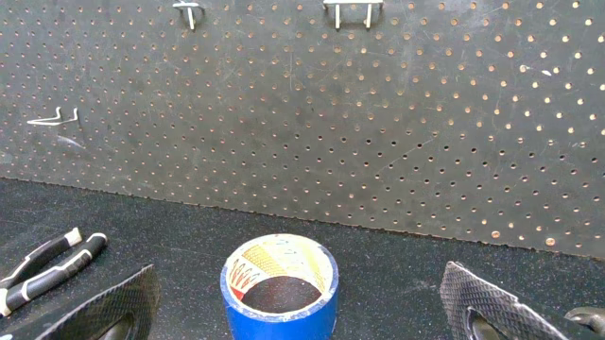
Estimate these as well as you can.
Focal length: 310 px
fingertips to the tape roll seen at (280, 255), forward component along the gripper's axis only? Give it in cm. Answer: About 13.6 cm along the axis.
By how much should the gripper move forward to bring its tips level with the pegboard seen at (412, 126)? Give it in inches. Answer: I'd say 8.9 in.
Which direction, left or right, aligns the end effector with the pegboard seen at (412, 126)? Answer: Right, I think.
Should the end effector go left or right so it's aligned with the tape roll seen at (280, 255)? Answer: Going by the photo, left.
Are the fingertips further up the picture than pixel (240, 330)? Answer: Yes.
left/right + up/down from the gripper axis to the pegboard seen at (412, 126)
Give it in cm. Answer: Shift 10.9 cm right and 3.3 cm down.
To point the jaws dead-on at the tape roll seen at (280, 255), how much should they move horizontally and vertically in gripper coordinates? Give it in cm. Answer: You'd move 2.1 cm left and 12.3 cm down.
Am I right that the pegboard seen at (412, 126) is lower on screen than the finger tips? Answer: No.
